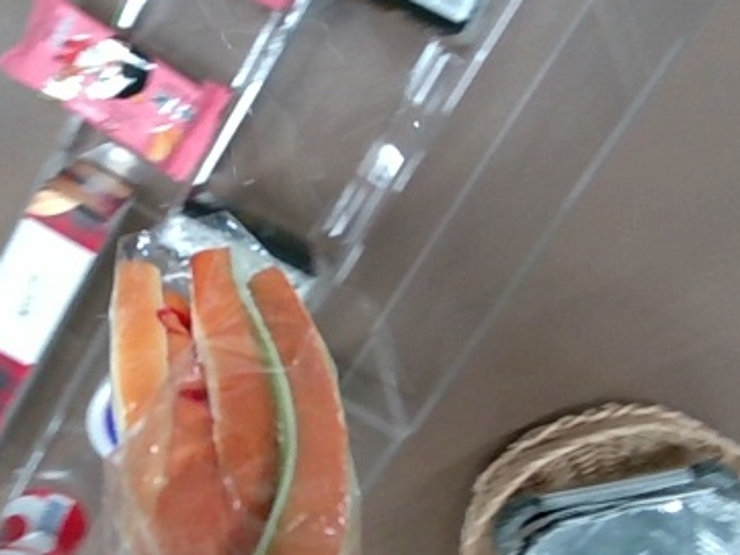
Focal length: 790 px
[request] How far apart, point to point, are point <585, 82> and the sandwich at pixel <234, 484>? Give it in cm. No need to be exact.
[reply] roughly 44 cm
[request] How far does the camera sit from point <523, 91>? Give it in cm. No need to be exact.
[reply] Its depth is about 51 cm.
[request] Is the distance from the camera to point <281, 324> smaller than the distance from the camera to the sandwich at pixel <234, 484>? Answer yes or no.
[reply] no
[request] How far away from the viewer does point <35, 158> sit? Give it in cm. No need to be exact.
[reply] That's 49 cm.
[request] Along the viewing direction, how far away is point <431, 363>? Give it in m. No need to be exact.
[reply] It's roughly 0.55 m from the lens.
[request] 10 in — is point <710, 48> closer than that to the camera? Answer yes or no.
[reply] no
